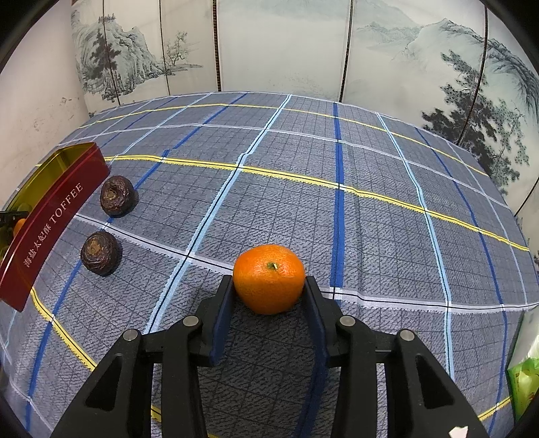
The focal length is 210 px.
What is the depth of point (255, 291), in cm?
9.9
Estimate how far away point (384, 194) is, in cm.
18.8
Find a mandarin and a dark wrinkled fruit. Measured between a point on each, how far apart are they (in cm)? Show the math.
Mandarin: pixel (268, 274), depth ≈ 9.9 cm
Dark wrinkled fruit: pixel (118, 195), depth ≈ 15.6 cm
Difference in the image plane ≈ 15.0 cm
Depth difference = 15.6 − 9.9 = 5.7 cm
Distance = √(difference in the image plane² + depth difference²) = √(15.0² + 5.7²) = 16.0 cm
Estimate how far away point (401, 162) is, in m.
0.235
